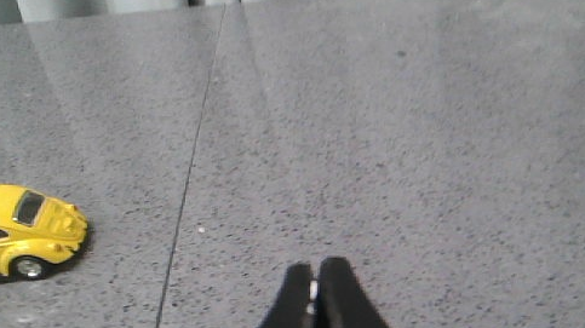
TCP approach distance the yellow beetle at column 9, row 230: 0.173 metres.
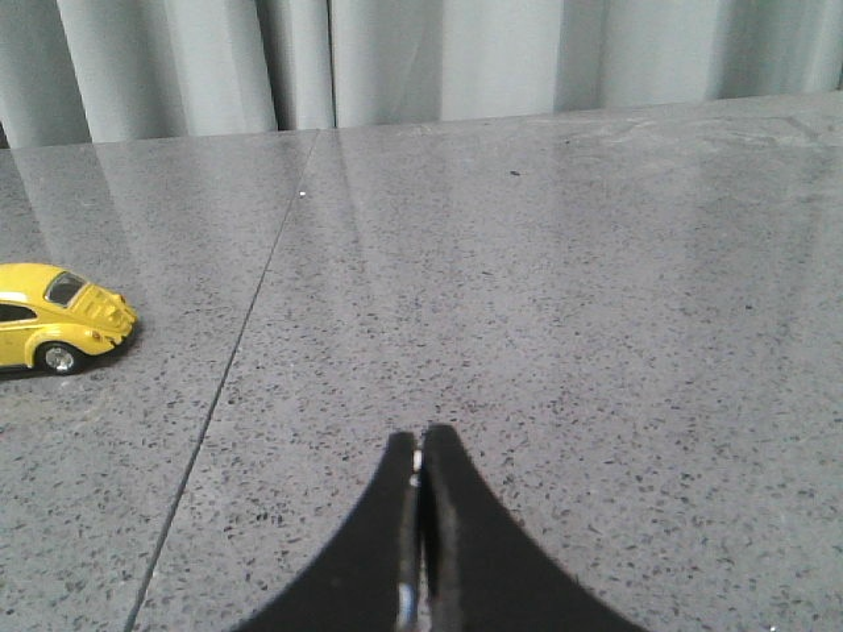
TCP approach distance the yellow beetle at column 59, row 319: 0.160 metres.
